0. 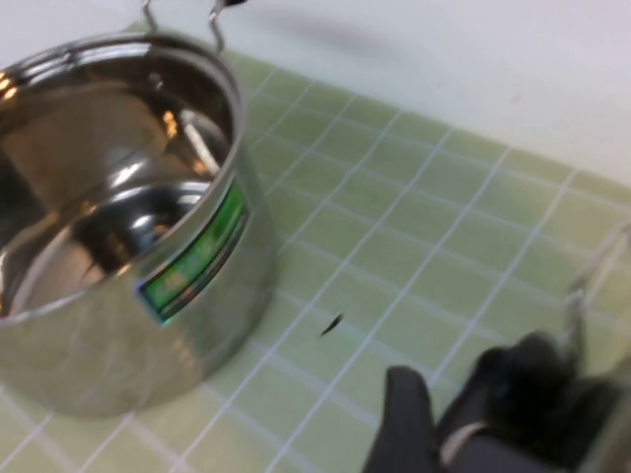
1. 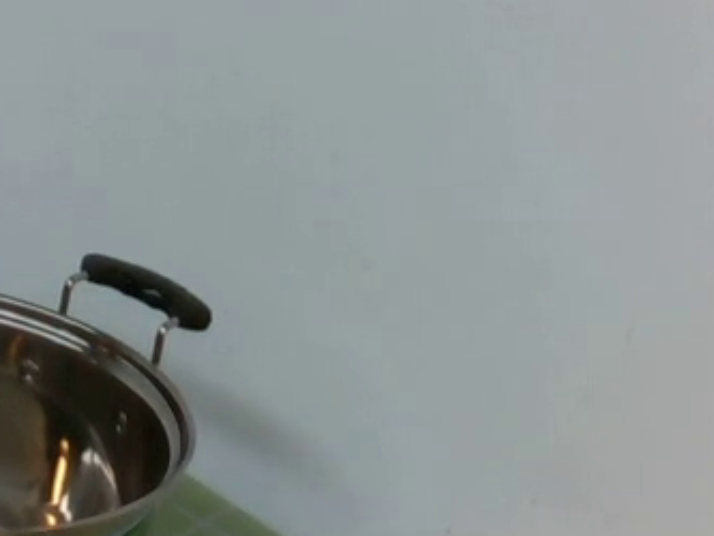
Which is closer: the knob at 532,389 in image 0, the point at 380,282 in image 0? the knob at 532,389 in image 0
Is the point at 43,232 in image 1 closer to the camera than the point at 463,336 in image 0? no
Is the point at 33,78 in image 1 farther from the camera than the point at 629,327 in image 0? yes
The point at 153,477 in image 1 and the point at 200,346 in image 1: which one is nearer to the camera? the point at 153,477 in image 1
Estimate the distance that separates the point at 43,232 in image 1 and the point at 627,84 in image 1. approximately 40.2 cm
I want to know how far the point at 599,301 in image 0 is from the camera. approximately 37.5 cm
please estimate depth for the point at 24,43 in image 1 approximately 80.9 cm
